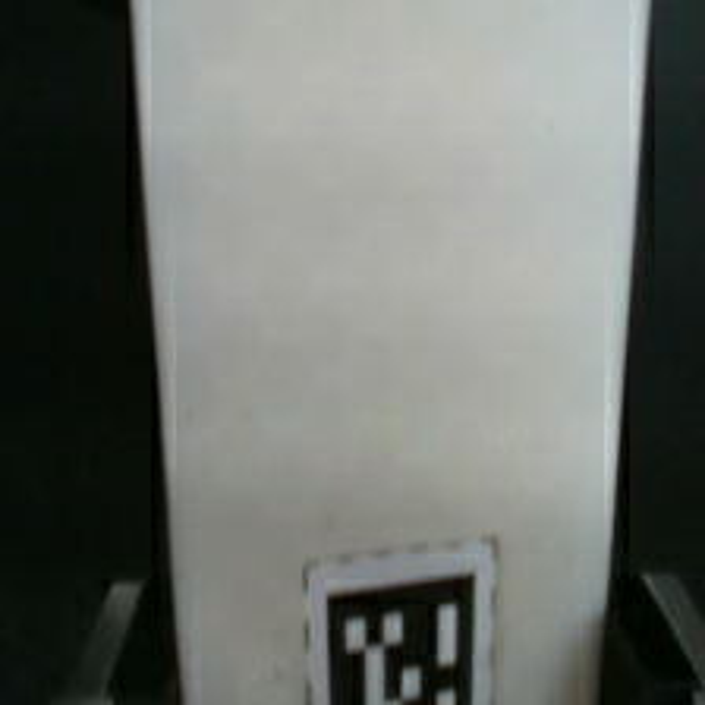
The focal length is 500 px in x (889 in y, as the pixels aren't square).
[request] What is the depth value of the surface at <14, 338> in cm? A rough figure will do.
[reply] 21 centimeters
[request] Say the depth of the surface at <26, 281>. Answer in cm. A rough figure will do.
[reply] 20 centimeters
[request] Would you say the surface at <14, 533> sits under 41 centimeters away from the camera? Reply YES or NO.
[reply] YES
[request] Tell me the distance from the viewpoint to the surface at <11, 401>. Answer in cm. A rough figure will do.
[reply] 21 centimeters
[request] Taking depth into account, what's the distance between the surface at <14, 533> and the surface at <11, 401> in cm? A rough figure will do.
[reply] 3 centimeters
